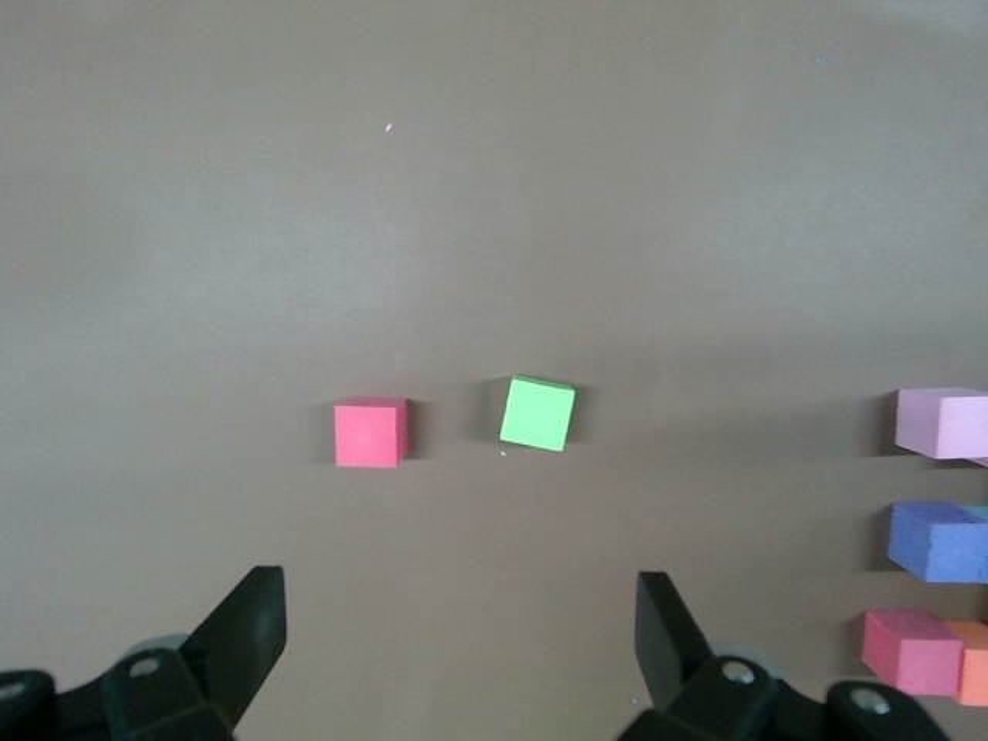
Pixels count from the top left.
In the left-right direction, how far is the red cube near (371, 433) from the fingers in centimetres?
Close to 11.2cm to the left.
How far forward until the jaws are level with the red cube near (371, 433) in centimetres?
Around 40.5cm forward.
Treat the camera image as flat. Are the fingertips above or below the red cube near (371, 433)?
In the camera image, the fingertips are below the red cube near (371, 433).
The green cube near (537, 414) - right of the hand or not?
yes
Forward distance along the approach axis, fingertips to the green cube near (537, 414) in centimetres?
40.1cm or so.
